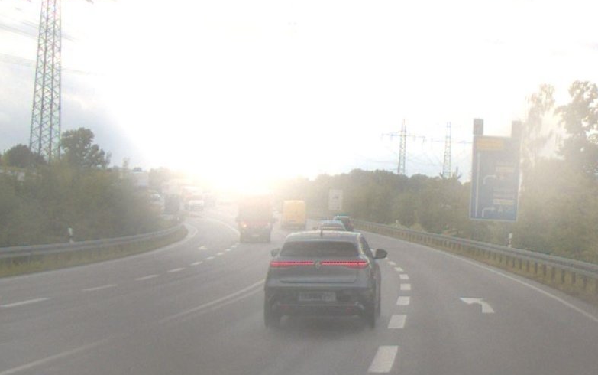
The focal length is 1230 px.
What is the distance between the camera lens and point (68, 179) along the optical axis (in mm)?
81977

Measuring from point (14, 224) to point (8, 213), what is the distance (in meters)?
1.55

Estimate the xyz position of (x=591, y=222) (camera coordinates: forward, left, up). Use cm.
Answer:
(5536, -1335, -151)

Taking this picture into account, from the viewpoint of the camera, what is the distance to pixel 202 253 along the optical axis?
1844cm

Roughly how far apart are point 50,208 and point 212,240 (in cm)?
5361

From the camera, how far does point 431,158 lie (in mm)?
70315

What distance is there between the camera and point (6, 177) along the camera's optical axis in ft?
233

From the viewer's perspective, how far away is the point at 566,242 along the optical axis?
63.0 metres

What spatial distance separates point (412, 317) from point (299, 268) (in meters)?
4.41

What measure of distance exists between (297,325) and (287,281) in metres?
0.65

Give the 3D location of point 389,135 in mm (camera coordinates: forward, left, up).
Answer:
(70301, -5127, 2841)

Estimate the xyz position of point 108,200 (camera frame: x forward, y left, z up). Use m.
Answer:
(82.59, 12.18, -0.80)

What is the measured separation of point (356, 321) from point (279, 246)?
156 centimetres

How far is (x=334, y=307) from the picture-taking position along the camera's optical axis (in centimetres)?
1837

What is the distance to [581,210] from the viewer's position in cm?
6360

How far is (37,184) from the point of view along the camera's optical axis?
243ft

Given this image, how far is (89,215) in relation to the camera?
229 feet
